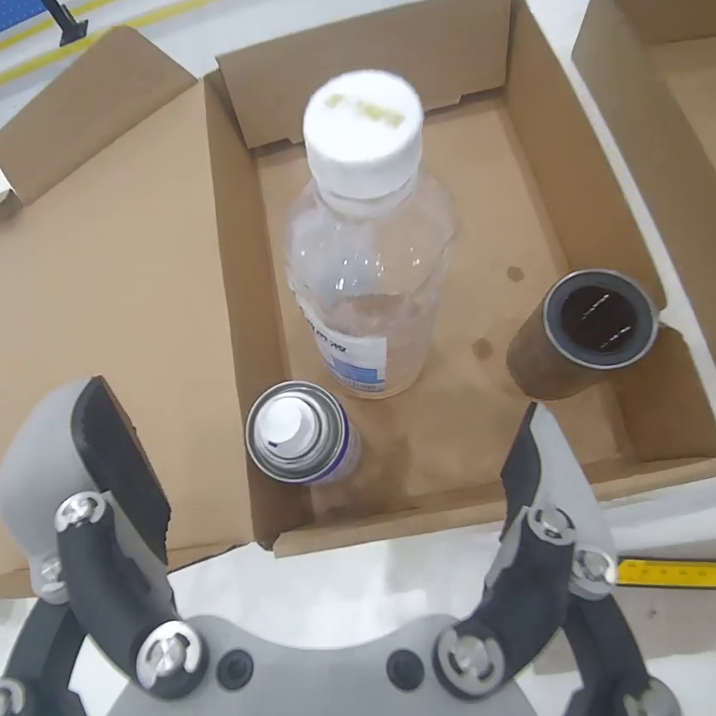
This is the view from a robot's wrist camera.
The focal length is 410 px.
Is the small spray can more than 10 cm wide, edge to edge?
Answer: Nope
